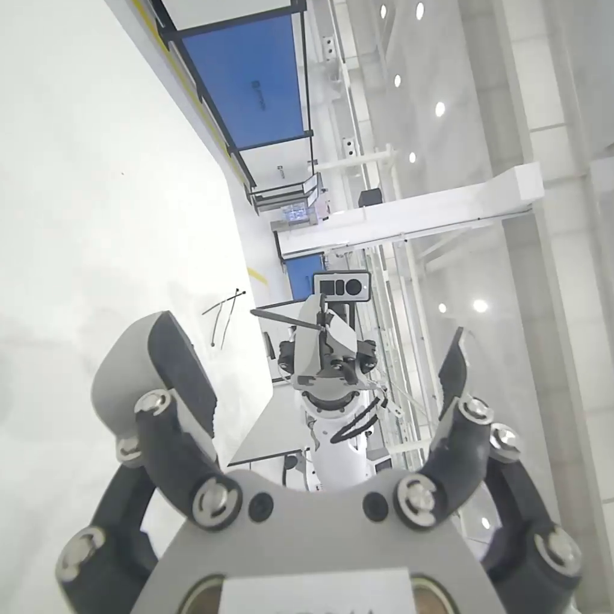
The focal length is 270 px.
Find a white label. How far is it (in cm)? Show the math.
Position in the image: (369, 590)
Edge pixels: (222, 591), (412, 591)
Apparent size = 412 − 222 = 190 px
Actual size ≈ 3.3 cm
Distance = focal length × actual size / apparent size = 270 × 3.3 / 190 = 4.7 cm
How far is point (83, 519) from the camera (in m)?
0.173
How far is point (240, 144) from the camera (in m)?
2.374
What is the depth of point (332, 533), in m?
0.054
